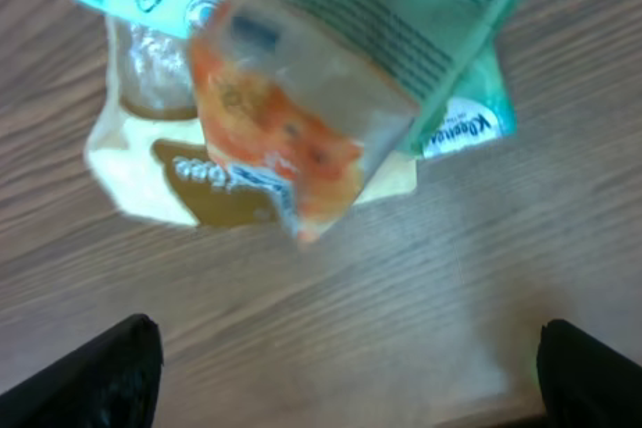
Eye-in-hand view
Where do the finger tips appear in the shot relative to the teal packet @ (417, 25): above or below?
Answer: Below.
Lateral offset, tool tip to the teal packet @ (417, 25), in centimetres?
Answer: 1.5 centimeters right.
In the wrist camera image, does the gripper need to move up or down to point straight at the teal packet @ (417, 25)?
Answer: Up.
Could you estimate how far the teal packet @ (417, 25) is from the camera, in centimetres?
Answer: 12.1 centimeters.
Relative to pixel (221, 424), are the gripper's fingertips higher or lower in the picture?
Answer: Higher.
